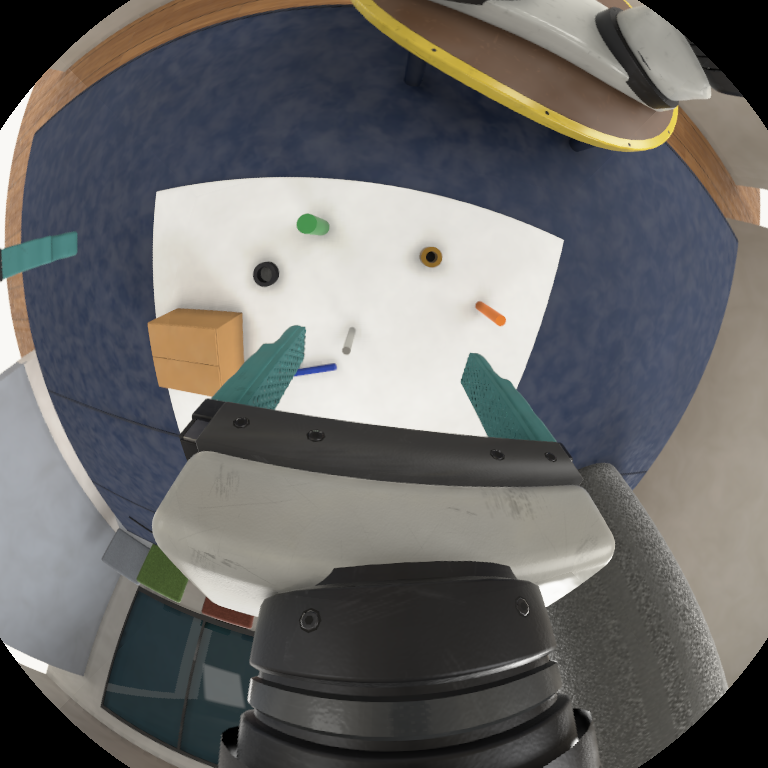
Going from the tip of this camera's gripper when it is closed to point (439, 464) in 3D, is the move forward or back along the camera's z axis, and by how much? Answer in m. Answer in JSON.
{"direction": "back", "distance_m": 0.118}

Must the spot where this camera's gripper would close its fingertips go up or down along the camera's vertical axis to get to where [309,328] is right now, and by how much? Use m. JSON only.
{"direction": "up", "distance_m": 0.073}

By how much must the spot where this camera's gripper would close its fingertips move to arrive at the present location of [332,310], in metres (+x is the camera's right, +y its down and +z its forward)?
(-0.085, -0.099, 0.246)

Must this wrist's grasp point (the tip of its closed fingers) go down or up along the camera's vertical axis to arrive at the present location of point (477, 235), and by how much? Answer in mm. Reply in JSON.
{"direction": "up", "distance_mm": 212}

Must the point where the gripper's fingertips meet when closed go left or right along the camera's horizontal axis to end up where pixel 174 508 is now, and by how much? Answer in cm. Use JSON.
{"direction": "left", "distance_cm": 4.2}

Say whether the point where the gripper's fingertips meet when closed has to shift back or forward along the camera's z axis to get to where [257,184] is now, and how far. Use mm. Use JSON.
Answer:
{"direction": "forward", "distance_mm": 138}

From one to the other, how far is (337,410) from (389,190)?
1.293ft

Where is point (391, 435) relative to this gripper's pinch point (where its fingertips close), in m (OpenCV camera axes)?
(0.000, 0.033, -0.111)

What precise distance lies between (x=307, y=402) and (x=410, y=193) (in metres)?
0.405

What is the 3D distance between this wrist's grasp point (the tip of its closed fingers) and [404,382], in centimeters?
31.4

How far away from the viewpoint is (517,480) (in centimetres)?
6.4

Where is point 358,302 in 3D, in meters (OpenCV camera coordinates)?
(-0.040, -0.129, 0.425)

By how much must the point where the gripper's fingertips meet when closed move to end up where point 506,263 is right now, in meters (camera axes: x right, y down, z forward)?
(0.198, -0.177, 0.208)

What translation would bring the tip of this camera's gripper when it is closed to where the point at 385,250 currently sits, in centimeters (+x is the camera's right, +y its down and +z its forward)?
(0.0, -18.2, 20.2)

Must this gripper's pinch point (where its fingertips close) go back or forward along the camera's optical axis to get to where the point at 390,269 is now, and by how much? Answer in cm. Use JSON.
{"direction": "forward", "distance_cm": 21.6}

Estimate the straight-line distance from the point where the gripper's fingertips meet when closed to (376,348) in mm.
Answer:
282

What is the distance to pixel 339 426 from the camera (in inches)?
2.89

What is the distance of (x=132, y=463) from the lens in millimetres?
629

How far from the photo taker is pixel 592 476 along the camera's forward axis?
0.608 metres

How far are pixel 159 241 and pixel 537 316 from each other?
2.328 ft
